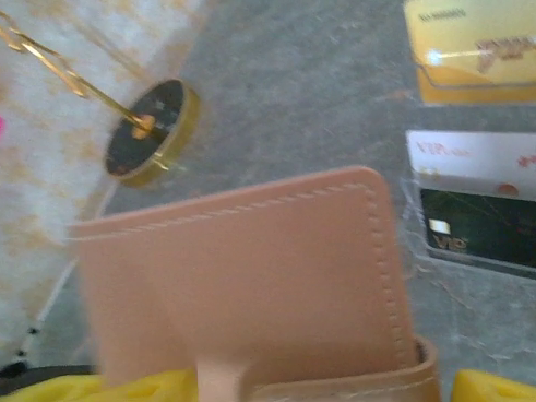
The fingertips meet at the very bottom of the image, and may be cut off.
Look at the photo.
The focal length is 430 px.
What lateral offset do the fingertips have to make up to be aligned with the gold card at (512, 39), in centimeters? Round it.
right by 9 centimeters

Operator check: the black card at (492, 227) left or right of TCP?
right

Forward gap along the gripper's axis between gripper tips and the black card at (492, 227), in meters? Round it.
0.15 meters

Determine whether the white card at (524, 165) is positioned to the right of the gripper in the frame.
yes

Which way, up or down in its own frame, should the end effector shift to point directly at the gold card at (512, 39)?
up

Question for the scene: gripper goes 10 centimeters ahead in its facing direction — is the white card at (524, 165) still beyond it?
yes

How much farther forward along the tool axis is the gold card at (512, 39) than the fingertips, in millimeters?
160 millimeters

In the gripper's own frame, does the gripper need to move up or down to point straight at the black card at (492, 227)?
down

